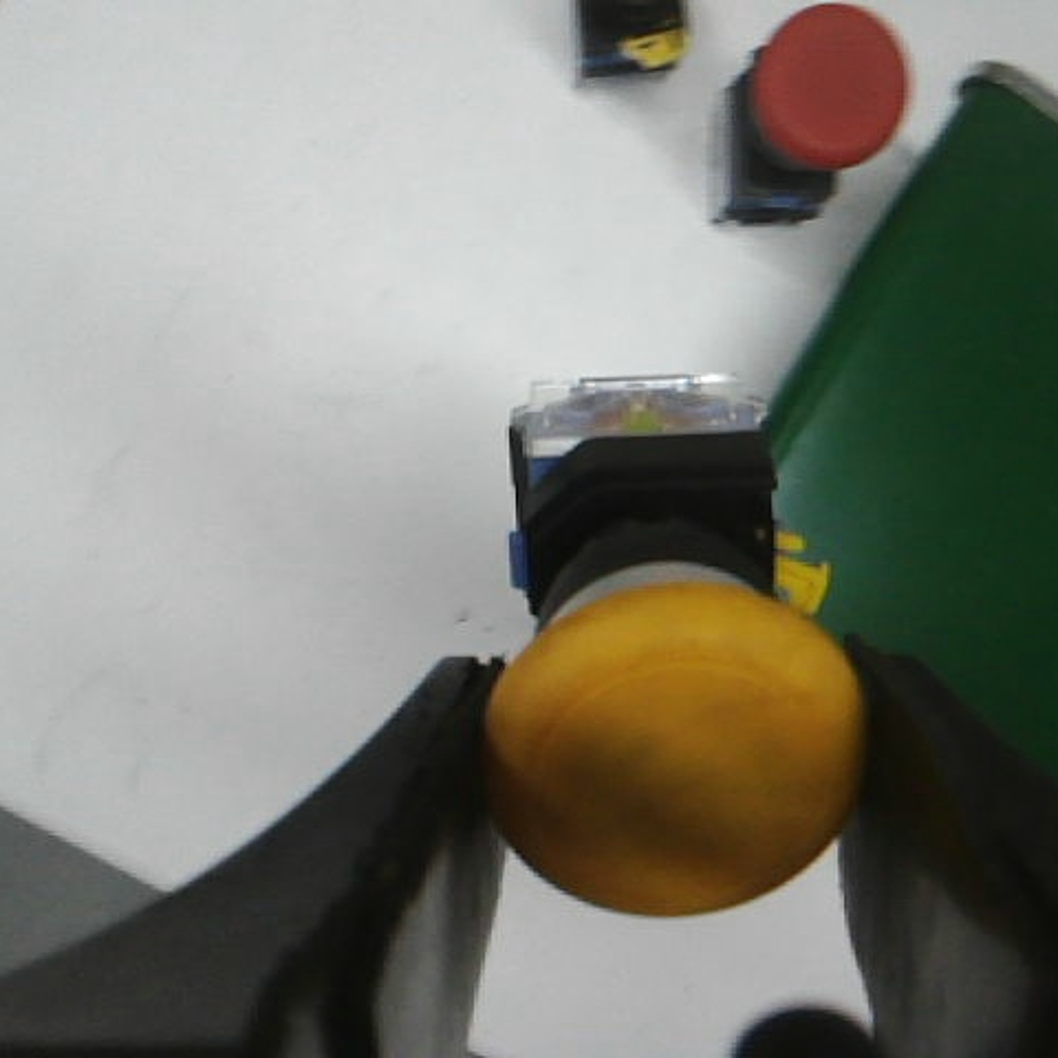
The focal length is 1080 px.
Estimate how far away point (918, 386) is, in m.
0.265
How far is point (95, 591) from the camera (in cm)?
30.6
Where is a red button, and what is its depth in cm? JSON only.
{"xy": [829, 76], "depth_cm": 25.3}
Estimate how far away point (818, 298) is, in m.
0.333
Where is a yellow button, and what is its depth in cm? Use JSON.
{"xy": [677, 732], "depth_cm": 10.2}
